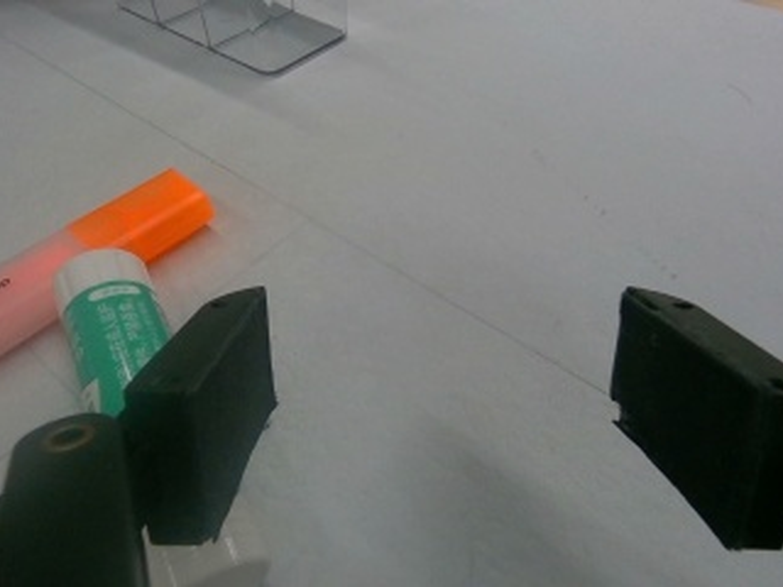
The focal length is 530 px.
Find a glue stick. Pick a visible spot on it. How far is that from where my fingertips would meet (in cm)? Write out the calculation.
Where the fingertips would meet: pixel (437, 323), depth ~ 11.2 cm
Glue stick: pixel (108, 328), depth ~ 13.1 cm
Ahead = object depth - fingertip depth = 13.1 - 11.2 = 1.9 cm
Right of the fingertips ~ -7.9 cm
Down from the fingertips ~ 0.2 cm
Distance = sqrt(ahead**2 + right**2 + down**2) = sqrt(1.9**2 + (-7.9)**2 + 0.2**2) = 8.1 cm
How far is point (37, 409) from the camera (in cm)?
14.4
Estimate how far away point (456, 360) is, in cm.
15.7
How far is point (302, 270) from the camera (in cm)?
17.7
